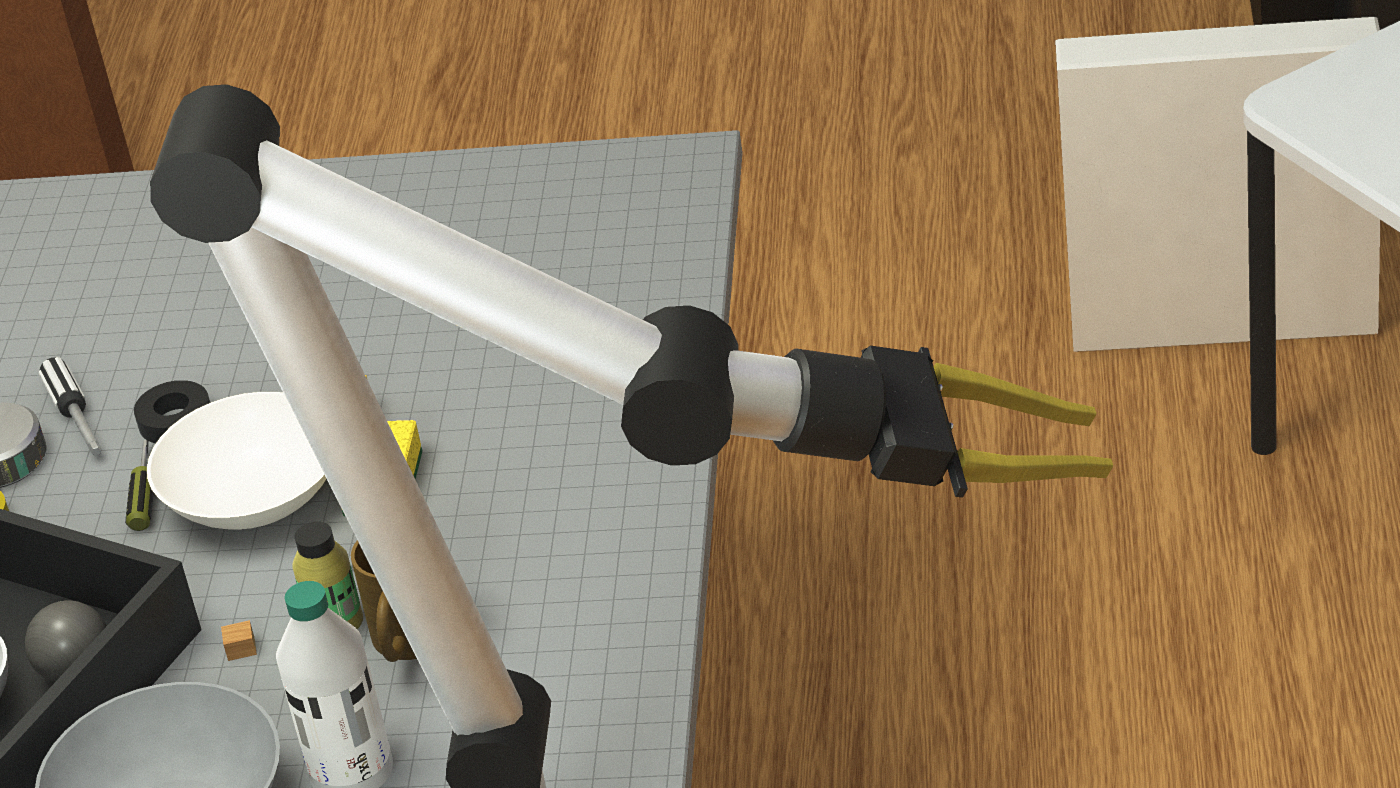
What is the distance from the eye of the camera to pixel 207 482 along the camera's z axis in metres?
2.702

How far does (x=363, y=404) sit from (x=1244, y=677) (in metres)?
1.455

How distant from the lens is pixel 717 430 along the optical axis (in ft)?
6.260

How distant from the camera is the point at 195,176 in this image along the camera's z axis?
6.227 feet

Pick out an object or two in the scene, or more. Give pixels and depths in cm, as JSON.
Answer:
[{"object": "ball", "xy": [60, 636], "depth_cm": 248.2}]

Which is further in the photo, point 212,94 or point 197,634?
point 197,634

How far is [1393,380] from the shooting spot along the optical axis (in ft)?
11.723

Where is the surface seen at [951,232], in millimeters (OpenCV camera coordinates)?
(312, -200, 3897)

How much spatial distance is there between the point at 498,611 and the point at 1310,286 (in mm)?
1401

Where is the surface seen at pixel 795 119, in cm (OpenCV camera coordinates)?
(12.6, -36.1, 413.5)

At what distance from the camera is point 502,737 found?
219.4 centimetres

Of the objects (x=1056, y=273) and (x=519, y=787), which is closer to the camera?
(x=519, y=787)

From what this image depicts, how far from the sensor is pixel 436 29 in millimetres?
4422

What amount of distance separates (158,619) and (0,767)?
198 millimetres

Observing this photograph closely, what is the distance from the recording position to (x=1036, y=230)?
387.9cm

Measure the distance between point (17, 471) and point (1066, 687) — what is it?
1128mm

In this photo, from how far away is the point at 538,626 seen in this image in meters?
2.516

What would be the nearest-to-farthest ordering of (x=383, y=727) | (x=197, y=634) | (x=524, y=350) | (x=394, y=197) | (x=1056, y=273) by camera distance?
1. (x=524, y=350)
2. (x=383, y=727)
3. (x=197, y=634)
4. (x=394, y=197)
5. (x=1056, y=273)
